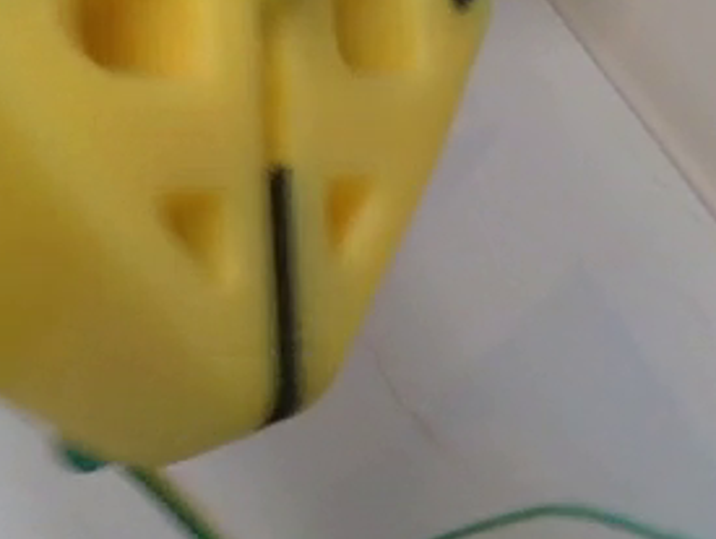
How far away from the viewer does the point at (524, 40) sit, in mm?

Looks like 701 mm.

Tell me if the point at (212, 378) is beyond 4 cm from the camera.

yes

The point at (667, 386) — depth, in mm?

It's 558 mm away.

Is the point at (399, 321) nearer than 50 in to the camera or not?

yes

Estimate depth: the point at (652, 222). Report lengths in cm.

Maybe 63.9 cm.

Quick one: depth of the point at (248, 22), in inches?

Depth: 2.4 in.

